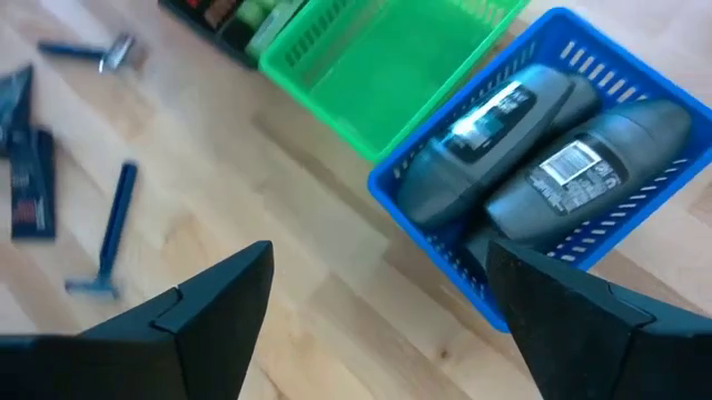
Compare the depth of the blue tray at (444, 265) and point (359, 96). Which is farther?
point (359, 96)
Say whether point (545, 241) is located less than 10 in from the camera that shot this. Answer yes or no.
Yes.
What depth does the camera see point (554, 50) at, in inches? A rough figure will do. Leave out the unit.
9
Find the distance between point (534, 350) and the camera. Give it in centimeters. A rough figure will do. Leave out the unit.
9
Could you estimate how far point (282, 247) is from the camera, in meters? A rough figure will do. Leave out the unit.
0.27
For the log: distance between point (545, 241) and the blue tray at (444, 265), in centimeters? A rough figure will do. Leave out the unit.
5
